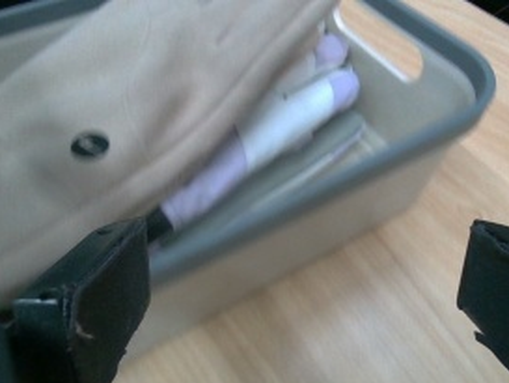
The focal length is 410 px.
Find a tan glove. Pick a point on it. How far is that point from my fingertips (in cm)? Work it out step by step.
Where the fingertips would meet: pixel (296, 247), depth ≈ 11.2 cm
Tan glove: pixel (161, 70), depth ≈ 18.4 cm
Ahead = object depth − fingertip depth = 18.4 − 11.2 = 7.2 cm
Right of the fingertips ≈ -5.6 cm
Down from the fingertips ≈ -7.6 cm
Distance = √(ahead² + right² + down²) = √(7.2² + (-5.6)² + (-7.6)²) = 11.9 cm
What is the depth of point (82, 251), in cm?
7.6
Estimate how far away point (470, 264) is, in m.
0.09
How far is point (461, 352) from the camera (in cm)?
20.9
